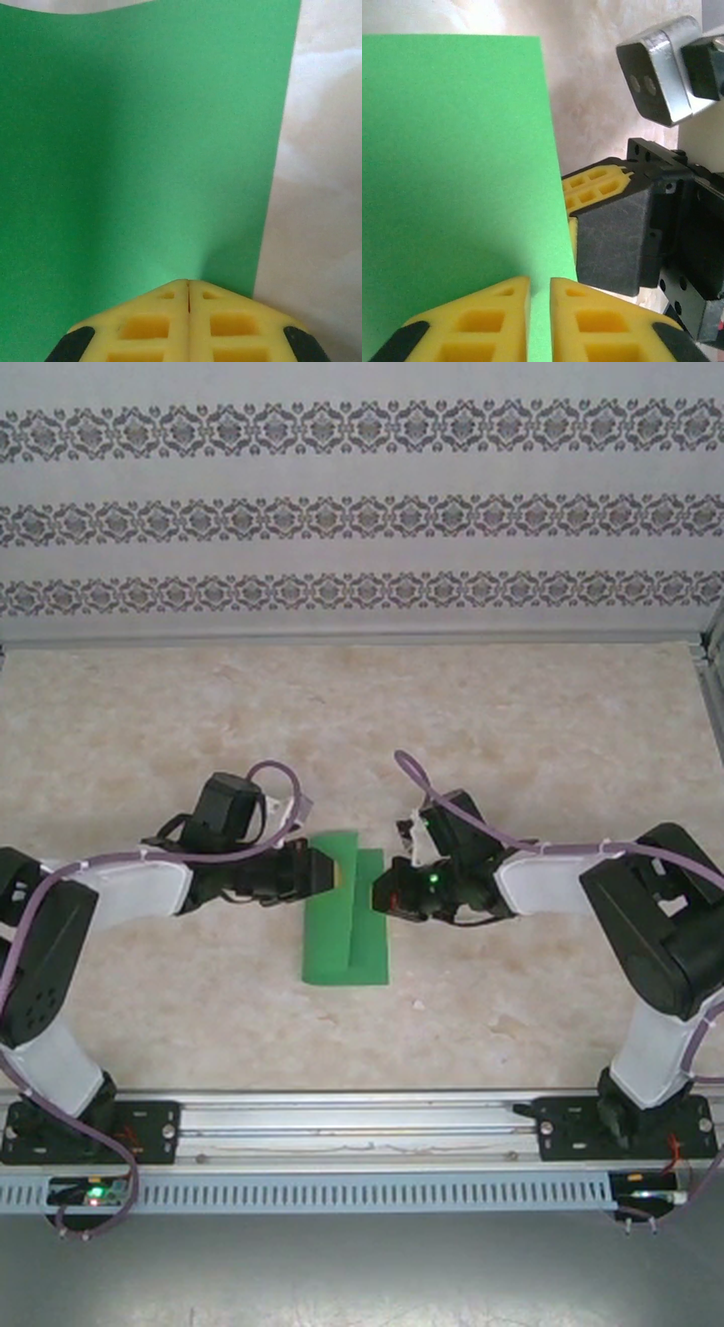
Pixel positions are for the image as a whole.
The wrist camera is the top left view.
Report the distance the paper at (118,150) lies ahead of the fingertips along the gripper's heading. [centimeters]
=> 3.5 cm
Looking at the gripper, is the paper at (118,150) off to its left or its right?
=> left
